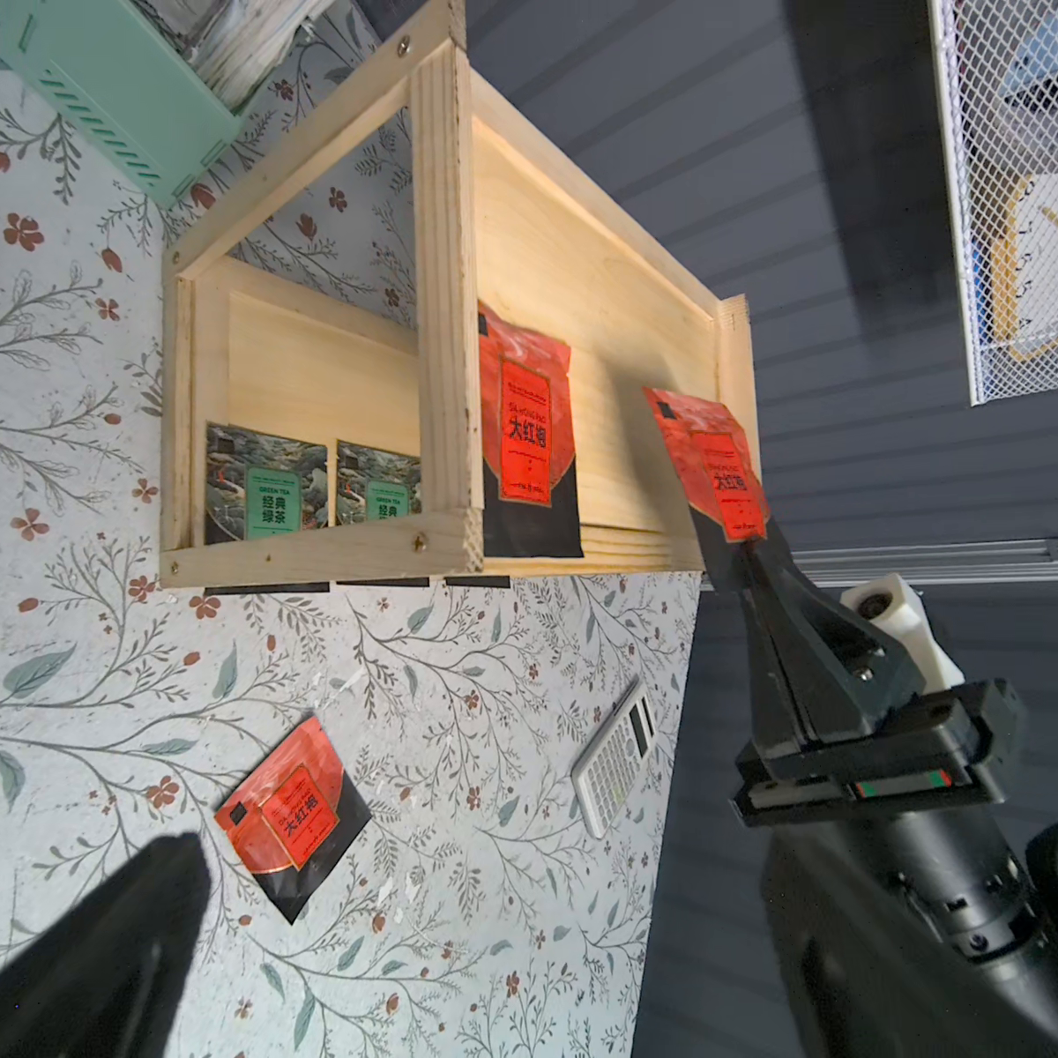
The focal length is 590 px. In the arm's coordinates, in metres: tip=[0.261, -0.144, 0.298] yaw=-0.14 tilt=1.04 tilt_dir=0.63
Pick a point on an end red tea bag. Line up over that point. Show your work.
End red tea bag: at (294, 817)
Going straight down, the gripper lands at: (4, 717)
Gap right in the picture ≈ 0.152 m
Gap up in the picture ≈ -0.070 m
Picture right, in the arm's axes = (cos(yaw), sin(yaw)) = (cos(-0.14), sin(-0.14)) = (0.990, -0.140)
Picture up, in the arm's axes = (-sin(yaw), cos(yaw)) = (0.140, 0.990)
Move = gap right × picture right + gap up × picture up = 0.152 × (0.990, -0.140) + (-0.070) × (0.140, 0.990) = (0.141, -0.091) m
Goal = tip + move = (0.261, -0.144) + (0.141, -0.091) = (0.402, -0.235) m
Length of the move = √(0.141² + (-0.091)²) = 0.168 m
Already lined up (within 0.02 m)? 0.168 ≥ 0.02, so no
